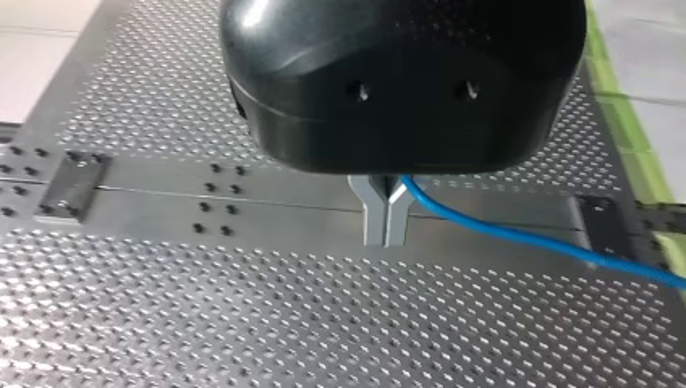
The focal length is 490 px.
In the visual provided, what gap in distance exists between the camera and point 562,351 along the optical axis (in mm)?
494

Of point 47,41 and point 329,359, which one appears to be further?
point 47,41

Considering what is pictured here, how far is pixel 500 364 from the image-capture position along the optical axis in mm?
481

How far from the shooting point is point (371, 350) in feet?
1.578

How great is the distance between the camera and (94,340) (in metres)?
0.467

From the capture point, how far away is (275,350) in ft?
1.555

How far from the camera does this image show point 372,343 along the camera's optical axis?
49.0cm

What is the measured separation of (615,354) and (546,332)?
0.070m

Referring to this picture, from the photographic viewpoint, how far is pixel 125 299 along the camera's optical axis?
1.623 ft

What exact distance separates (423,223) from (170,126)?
35.1 centimetres

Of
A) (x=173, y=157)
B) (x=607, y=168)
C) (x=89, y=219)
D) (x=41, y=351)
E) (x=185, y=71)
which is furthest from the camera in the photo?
(x=185, y=71)

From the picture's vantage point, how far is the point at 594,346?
49.9 cm

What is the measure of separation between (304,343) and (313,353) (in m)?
0.013

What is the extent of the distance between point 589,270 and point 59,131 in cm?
66.3

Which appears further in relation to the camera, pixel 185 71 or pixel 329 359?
pixel 185 71

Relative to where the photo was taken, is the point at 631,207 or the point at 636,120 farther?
the point at 636,120

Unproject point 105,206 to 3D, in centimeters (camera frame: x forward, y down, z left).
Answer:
(56.2, -0.4, 27.6)

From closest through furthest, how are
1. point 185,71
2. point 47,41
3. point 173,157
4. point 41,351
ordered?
1. point 41,351
2. point 173,157
3. point 185,71
4. point 47,41

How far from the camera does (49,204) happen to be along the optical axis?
1.806ft

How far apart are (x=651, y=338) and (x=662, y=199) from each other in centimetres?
20.6

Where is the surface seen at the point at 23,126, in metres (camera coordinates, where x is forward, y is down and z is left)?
(0.626, -0.105, 0.413)

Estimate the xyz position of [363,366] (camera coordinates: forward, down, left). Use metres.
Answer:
(0.471, 0.150, -0.014)
